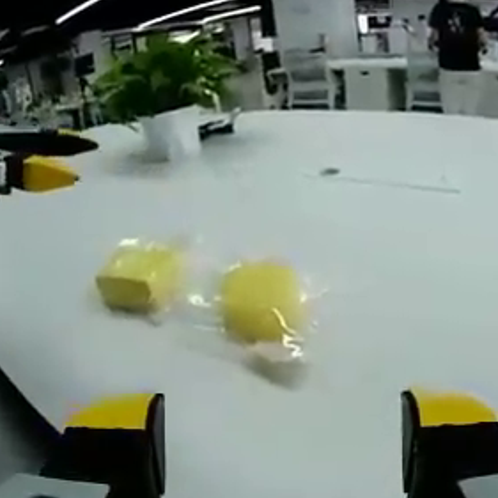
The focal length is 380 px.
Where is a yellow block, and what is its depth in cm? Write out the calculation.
Position in the image: (261, 295)
Edges: (222, 303), (302, 303)
Apparent span = 302 - 222 = 80 px
True span ≈ 7.3 cm
Depth = focal length * true span / apparent span = 380 * 7.3 / 80 = 34.7 cm
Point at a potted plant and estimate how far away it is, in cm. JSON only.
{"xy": [158, 87], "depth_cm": 78.5}
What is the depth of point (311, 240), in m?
0.482
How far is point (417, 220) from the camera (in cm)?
48.8
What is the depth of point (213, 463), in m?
0.223
